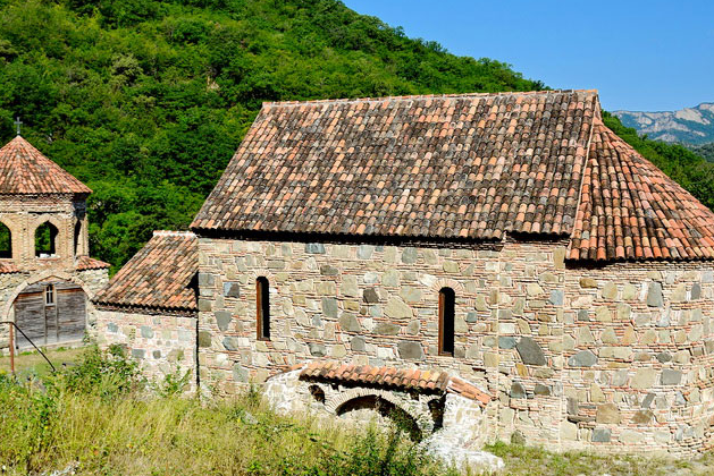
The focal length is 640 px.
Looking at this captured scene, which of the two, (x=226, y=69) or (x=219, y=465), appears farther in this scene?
(x=226, y=69)

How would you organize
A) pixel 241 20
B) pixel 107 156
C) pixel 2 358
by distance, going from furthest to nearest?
1. pixel 241 20
2. pixel 107 156
3. pixel 2 358

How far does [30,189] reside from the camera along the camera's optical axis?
73.0 feet

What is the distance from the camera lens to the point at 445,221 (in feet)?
40.5

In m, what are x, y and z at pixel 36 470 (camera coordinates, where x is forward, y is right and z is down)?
(6.40, -3.19, 2.33)

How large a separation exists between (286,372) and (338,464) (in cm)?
629

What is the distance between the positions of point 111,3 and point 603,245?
47268mm

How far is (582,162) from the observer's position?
12.1m

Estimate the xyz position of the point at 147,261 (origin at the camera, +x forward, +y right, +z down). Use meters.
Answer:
(17.60, -5.76, 0.64)

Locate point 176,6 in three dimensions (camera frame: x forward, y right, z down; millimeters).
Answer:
(51110, -14352, -18474)

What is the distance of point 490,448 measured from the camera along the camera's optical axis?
11.9 m

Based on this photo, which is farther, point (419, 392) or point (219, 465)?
point (419, 392)

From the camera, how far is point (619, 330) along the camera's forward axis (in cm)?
1185

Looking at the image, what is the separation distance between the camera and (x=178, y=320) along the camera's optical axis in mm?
15759

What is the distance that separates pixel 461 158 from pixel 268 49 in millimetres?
36574

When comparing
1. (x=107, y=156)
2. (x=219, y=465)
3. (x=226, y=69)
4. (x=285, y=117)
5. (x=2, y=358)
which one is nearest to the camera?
(x=219, y=465)

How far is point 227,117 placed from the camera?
39354 millimetres

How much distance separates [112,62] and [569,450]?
40096 mm

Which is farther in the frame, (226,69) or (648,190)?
(226,69)

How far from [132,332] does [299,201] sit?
239 inches

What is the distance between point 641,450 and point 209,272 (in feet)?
31.9

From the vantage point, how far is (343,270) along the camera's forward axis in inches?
521

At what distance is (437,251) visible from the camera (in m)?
12.4
